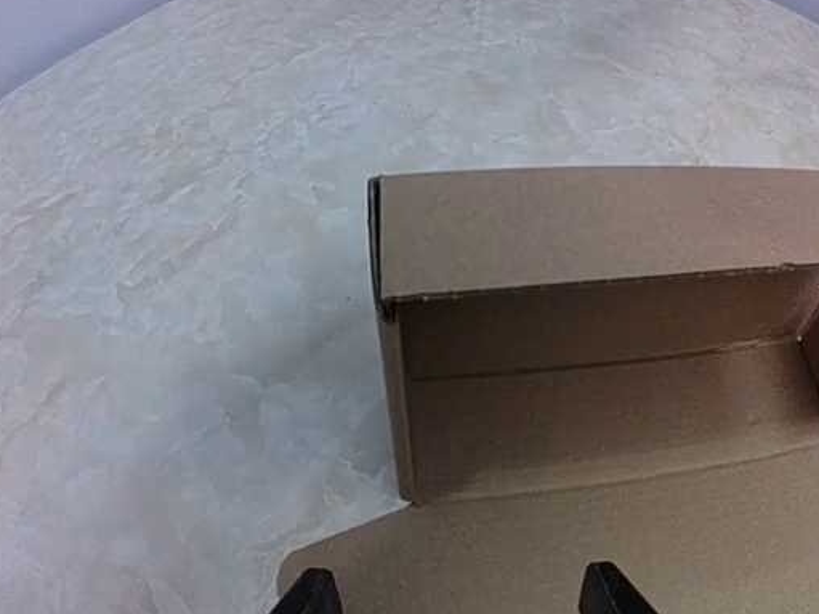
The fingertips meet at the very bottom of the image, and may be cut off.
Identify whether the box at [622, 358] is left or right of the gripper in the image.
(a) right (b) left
a
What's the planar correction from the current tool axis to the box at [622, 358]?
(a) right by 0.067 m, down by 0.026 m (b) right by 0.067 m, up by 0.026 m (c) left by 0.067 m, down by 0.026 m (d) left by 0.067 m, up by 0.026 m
a
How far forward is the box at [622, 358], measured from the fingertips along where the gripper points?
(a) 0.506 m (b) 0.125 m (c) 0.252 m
b
